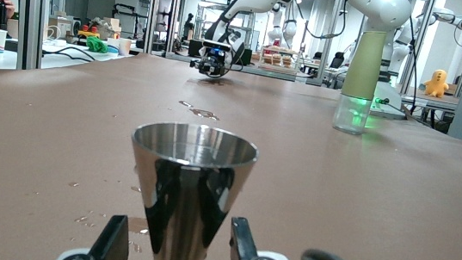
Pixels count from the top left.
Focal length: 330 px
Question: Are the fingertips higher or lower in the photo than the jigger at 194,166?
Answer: lower

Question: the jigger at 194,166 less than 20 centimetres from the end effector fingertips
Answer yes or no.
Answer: yes

